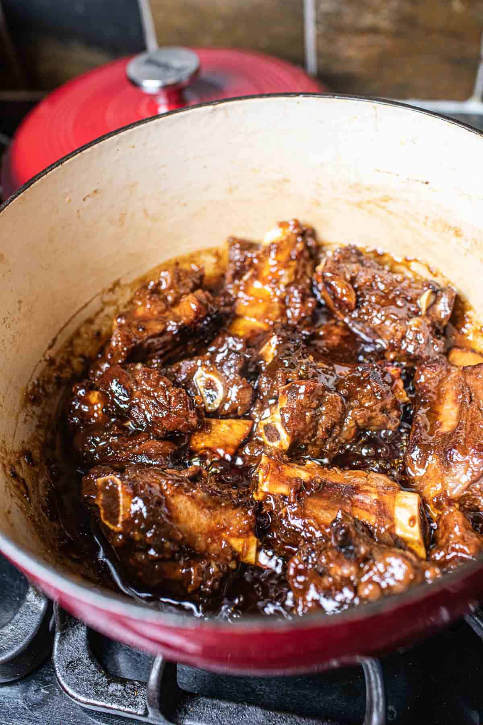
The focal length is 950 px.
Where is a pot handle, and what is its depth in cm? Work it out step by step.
Position in the image: (164, 75)
Endpoints: (126, 75), (197, 73)
Size in pixels = sqrt((197 - 126)^2 + (75 - 73)^2) = 71 px
Physical size ≈ 4.7 cm
Distance = focal length * physical size / size in pixels = 950 * 4.7 / 71 = 62.9 cm
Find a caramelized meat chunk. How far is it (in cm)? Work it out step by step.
Position in the image: (169, 525)
Endpoints: (82, 485), (255, 561)
Size in pixels = sqrt((255 - 82)^2 + (561 - 485)^2) = 189 px
Physical size ≈ 9.5 cm
Distance = focal length * physical size / size in pixels = 950 * 9.5 / 189 = 47.8 cm
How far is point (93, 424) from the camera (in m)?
0.548
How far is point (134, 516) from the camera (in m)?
0.469
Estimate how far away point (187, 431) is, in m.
0.537
